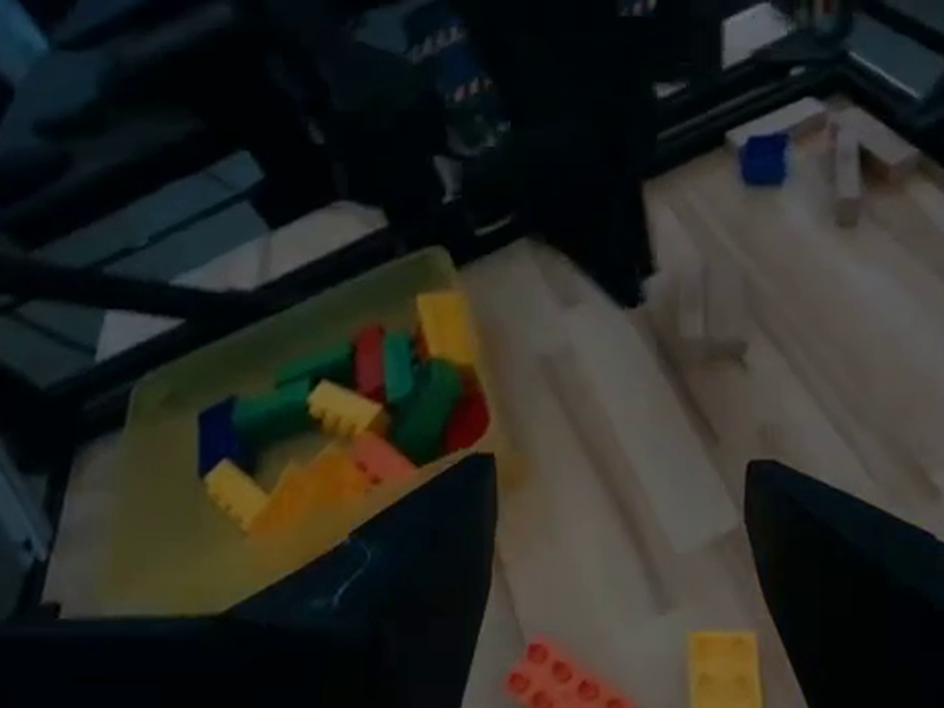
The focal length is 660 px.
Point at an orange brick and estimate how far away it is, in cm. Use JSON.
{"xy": [570, 700], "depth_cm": 30.9}
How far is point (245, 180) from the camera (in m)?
0.841
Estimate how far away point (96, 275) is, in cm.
47.9
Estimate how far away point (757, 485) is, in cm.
10.2
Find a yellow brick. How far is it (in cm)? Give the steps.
Position in the image: (725, 652)
Edges: (691, 684), (758, 679)
Apparent size = √((758 − 691)² + (684 − 679)²) = 67 px
True size ≈ 3.0 cm
Distance from the camera = focal length × true size ÷ apparent size = 660 × 3.0 ÷ 67 = 29.6 cm
